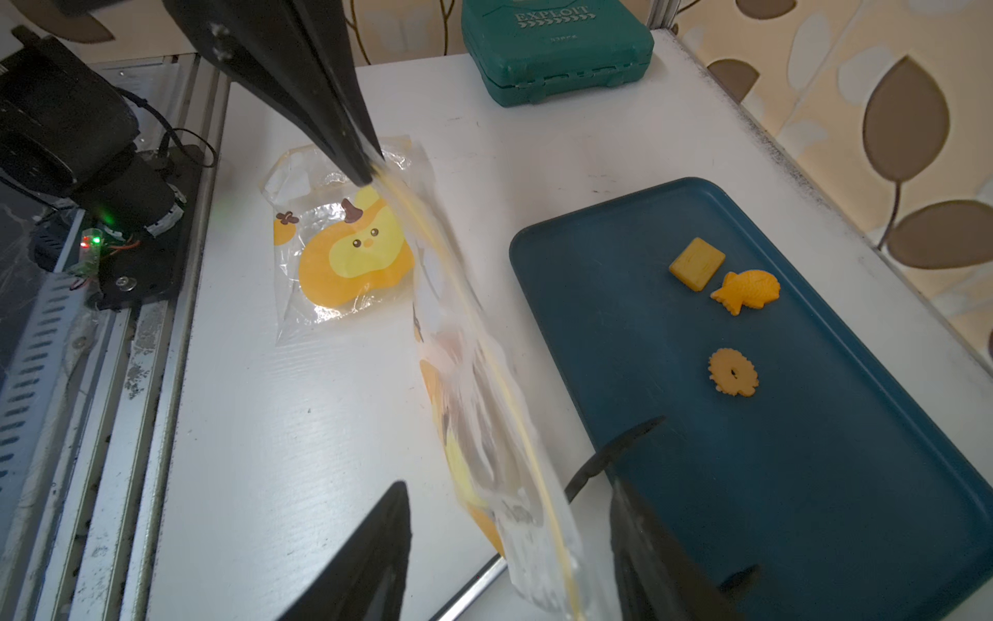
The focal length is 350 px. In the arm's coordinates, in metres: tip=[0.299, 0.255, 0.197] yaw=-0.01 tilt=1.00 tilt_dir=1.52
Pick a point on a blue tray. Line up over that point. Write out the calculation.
Blue tray: pixel (812, 479)
Where the gripper would land: (491, 518)
Gap right in the picture ≈ 0.249 m
Gap up in the picture ≈ 0.026 m
Picture right, in the arm's axes = (cos(yaw), sin(yaw)) = (cos(-0.01), sin(-0.01)) = (1.000, -0.010)
Picture up, in the arm's axes = (-sin(yaw), cos(yaw)) = (0.010, 1.000)
Move = gap right × picture right + gap up × picture up = 0.249 × (1.000, -0.010) + 0.026 × (0.010, 1.000) = (0.249, 0.024) m
New position = tip + move = (0.299, 0.255) + (0.249, 0.024) = (0.548, 0.279) m
Distance to move = √(0.249² + 0.024²) = 0.250 m
Lined up to begin with (within 0.02 m)? 0.250 ≥ 0.02, so no
